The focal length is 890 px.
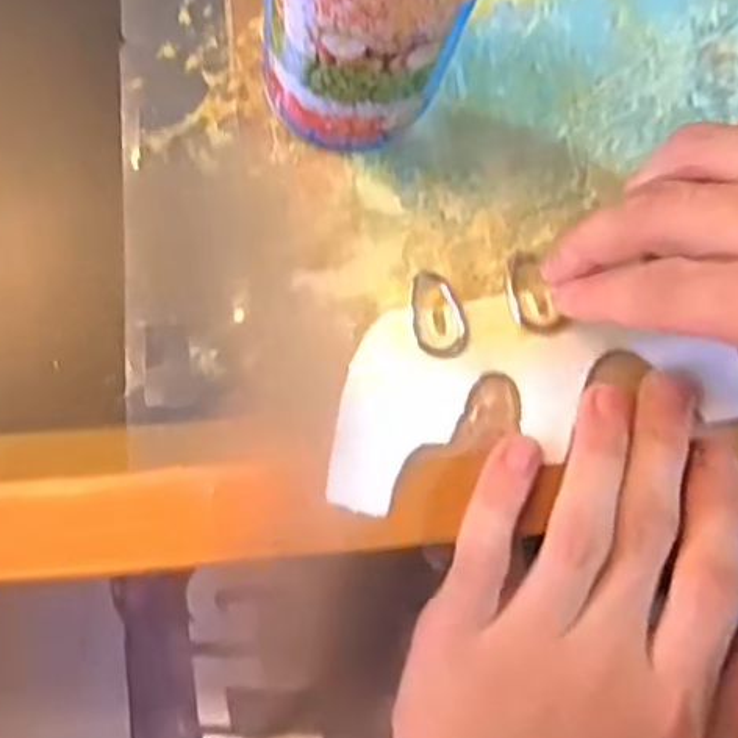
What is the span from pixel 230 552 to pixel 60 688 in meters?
0.779

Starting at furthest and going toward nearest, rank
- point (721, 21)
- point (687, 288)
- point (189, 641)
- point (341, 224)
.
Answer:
point (189, 641), point (721, 21), point (341, 224), point (687, 288)

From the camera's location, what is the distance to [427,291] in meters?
0.311

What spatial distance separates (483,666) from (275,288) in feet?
0.443

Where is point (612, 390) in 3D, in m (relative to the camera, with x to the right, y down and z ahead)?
(0.078, 0.005, 0.309)

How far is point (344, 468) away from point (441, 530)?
38 mm

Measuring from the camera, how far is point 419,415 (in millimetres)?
307

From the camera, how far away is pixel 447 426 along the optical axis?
12.12 inches

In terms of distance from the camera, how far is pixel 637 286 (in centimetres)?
26.7

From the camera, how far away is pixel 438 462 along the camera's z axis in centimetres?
30.8

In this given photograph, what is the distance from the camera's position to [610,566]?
29.0 centimetres

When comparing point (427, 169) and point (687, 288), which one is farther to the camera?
point (427, 169)

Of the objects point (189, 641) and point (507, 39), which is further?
point (189, 641)

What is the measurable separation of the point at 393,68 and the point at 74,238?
13.1 cm

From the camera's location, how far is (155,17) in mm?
321

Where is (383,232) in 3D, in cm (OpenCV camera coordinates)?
(0.5, -4.9, 31.6)

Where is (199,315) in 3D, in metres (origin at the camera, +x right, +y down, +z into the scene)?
(-0.058, -0.019, 0.300)

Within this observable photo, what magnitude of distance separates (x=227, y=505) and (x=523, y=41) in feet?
0.669

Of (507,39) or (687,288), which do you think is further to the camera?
(507,39)

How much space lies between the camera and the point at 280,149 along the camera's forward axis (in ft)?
1.036

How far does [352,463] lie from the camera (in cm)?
29.9

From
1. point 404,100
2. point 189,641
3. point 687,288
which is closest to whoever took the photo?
point 687,288

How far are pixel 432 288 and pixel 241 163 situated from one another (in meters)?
0.082
